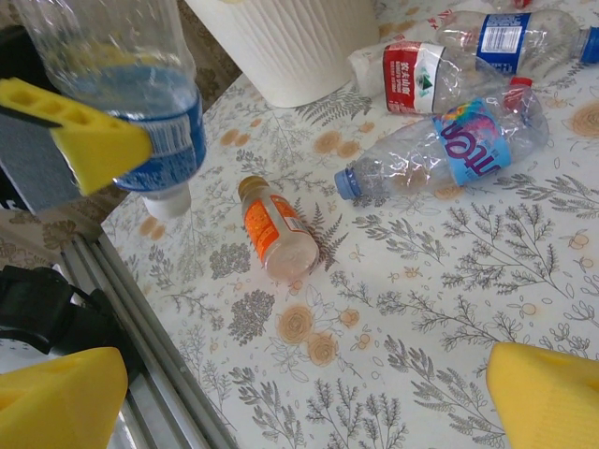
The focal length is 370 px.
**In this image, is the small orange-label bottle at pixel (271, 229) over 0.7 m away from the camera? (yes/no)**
No

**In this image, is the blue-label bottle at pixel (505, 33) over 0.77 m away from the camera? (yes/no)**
No

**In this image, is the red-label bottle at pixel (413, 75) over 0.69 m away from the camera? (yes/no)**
No

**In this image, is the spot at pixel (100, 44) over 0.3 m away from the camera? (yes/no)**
No

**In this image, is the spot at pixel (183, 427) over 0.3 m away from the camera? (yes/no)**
Yes

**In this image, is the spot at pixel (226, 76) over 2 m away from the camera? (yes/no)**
No

